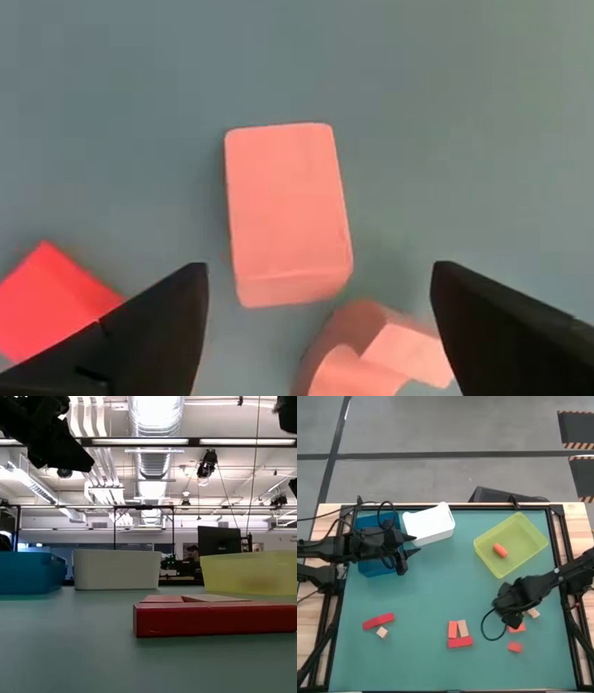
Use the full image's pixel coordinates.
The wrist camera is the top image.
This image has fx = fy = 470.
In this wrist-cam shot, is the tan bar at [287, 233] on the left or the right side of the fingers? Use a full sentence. To reach the tan bar at [287, 233], the hand has to go left.
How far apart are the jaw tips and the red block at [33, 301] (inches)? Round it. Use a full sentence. The Euclidean distance from the gripper fingertips to the red block at [33, 301] is 3 in.
